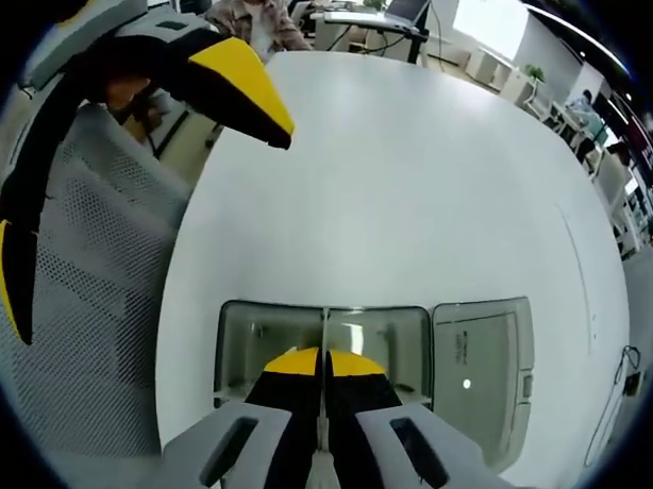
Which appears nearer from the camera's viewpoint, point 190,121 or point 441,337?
point 441,337

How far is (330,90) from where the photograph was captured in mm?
301

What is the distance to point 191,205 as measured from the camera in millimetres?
190

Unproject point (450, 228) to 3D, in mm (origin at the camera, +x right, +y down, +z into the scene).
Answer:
(119, -16, 192)

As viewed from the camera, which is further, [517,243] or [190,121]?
[190,121]

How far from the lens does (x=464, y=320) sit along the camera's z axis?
0.127m

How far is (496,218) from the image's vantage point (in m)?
0.203

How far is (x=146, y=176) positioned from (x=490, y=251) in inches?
13.41

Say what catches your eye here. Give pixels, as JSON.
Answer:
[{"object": "thin clear divider", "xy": [323, 327]}, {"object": "mesh chair", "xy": [90, 266]}]

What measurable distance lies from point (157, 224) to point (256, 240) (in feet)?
0.345

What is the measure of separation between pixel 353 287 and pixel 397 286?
3.4 cm

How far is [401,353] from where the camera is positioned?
0.133 m

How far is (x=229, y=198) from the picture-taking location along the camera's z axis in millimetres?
195

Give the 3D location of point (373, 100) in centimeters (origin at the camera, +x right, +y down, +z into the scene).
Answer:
(7.4, -22.4, 29.2)

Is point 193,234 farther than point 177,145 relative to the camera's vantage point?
No

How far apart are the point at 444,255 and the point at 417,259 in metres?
0.028

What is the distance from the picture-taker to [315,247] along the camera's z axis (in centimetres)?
17.6

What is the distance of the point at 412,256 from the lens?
0.579 ft
